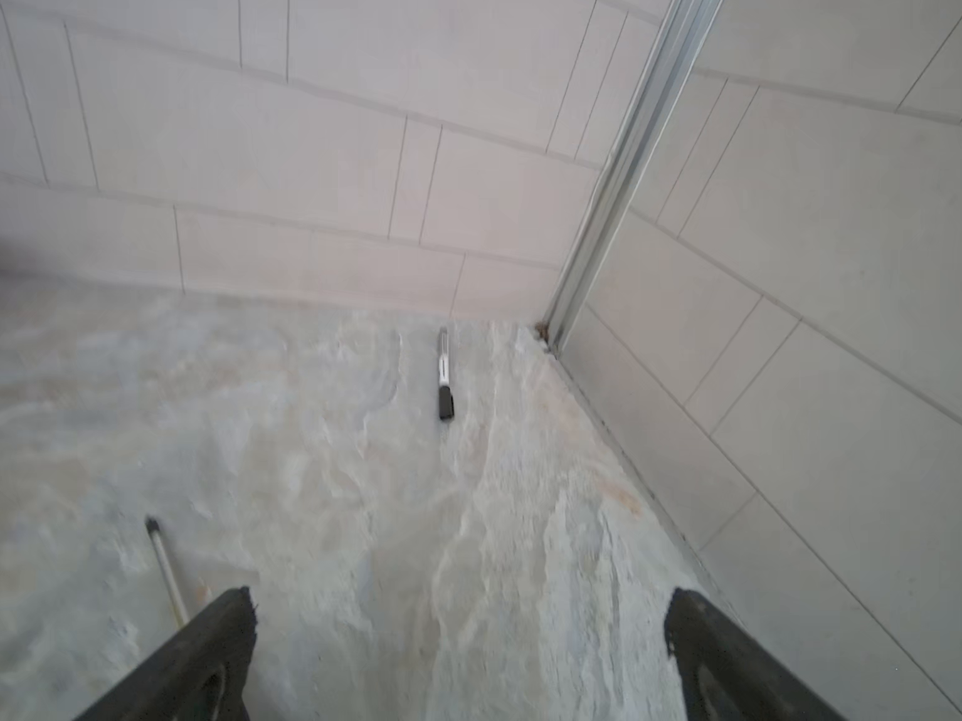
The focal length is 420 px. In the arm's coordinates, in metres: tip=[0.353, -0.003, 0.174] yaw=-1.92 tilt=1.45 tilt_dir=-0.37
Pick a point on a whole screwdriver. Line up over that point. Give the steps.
Whole screwdriver: pixel (166, 572)
Where the gripper would land: below the picture
Error right in the picture ~ -0.129 m
Error up in the picture ~ 0.084 m
Picture right, in the arm's axes = (cos(yaw), sin(yaw)) = (cos(-1.92), sin(-1.92)) = (-0.342, -0.940)
Picture up, in the arm's axes = (-sin(yaw), cos(yaw)) = (0.940, -0.342)
Move = error right * picture right + error up * picture up = -0.129 * (-0.342, -0.940) + 0.084 * (0.940, -0.342) = (0.123, 0.093) m
Target = tip + move = (0.353, -0.003) + (0.123, 0.093) = (0.476, 0.090) m
Length of the move = sqrt(0.123**2 + 0.093**2) = 0.154 m
Lined up before the move (within 0.02 m)? 0.154 >= 0.02, so no
